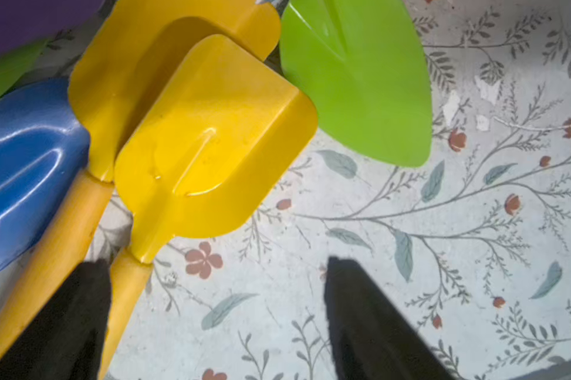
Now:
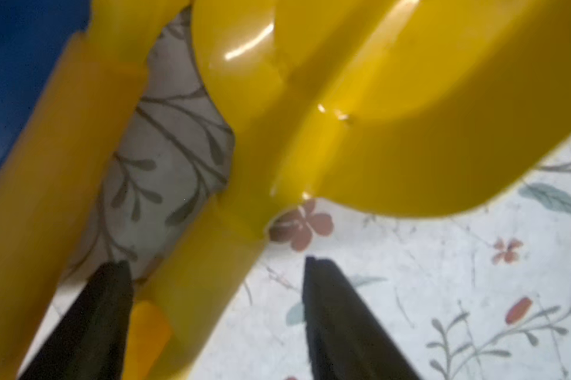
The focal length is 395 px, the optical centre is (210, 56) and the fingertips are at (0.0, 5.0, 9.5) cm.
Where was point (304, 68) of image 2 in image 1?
[167, 175]
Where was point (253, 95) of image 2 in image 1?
[142, 190]
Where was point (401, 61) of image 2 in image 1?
[209, 167]
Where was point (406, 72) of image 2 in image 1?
[211, 172]
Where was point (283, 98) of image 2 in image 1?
[157, 190]
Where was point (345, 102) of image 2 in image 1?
[184, 187]
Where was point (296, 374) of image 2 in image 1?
[212, 366]
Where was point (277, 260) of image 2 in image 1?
[192, 285]
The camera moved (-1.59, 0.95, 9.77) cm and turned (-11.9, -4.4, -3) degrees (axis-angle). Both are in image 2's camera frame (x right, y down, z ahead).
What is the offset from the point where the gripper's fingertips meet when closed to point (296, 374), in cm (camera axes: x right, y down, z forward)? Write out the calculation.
Match in image 1: (212, 366)
Lens distortion: small
Without the rotation = (212, 366) rotated by (11.9, 4.4, 3) degrees = (228, 251)
Disparity in y = 251 − 374 = -123 px
Pixels from centre = 251 − 56 = 195 px
Depth = (focal length × move down − pixels from centre × move ahead) / disparity = (395 × 0.95 − 195 × 9.77) / (-123) = (375.25 − 1905.15) / (-123) = -1529.9 / (-123) = 12.4 cm
Right of the camera ≈ 2.7 cm
Down from the camera ≈ 9.4 cm
Offset = (right, down, depth) − fingertips = (2.7, 9.4, 12.4) − (0.0, 5.0, 9.5) = (2.7, 4.4, 2.9) cm
Is that point where the fingertips would close? no
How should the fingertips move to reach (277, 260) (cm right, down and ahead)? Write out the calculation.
Match in image 1: (192, 285)
Lens distortion: small, but non-square pixels can throw off triangulation
Depth ≈ 10.7 cm
Right of the camera ≈ 1.8 cm
Down from the camera ≈ 5.2 cm
Offset = (right, down, depth) − fingertips = (1.8, 5.2, 10.7) − (0.0, 5.0, 9.5) = (1.8, 0.2, 1.2) cm
Is that point where the fingertips would close? maybe
